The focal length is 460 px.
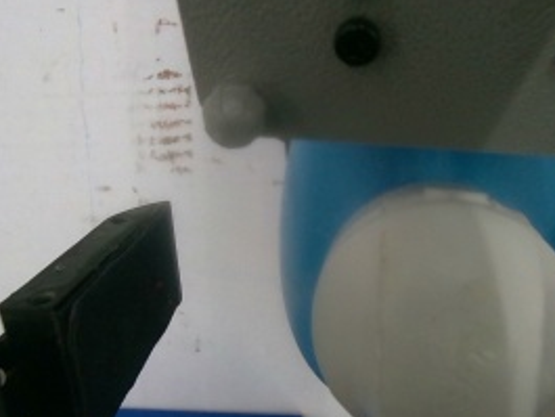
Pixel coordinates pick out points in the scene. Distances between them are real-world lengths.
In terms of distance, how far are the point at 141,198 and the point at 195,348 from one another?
122mm

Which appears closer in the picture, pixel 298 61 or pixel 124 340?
pixel 298 61

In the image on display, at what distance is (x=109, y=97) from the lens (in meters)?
0.331

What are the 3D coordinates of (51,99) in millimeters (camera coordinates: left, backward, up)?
(160, -339, 78)

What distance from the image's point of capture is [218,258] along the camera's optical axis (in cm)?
34.3

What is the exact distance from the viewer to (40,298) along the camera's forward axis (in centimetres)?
6.7

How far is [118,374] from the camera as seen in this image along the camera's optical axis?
0.267 feet

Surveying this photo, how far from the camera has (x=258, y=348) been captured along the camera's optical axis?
13.92 inches

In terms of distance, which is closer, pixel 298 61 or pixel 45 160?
pixel 298 61

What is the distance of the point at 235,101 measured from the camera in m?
0.059

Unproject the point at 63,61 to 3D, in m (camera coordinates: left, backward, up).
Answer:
(0.148, -0.331, 0.103)

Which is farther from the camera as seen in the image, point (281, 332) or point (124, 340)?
point (281, 332)

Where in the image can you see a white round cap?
[449,309]

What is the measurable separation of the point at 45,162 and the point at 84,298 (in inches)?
12.43

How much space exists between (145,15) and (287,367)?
27.4 centimetres

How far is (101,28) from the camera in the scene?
32.2 centimetres

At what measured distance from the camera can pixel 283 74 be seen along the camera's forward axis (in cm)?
5.7

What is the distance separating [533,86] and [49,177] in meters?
0.362
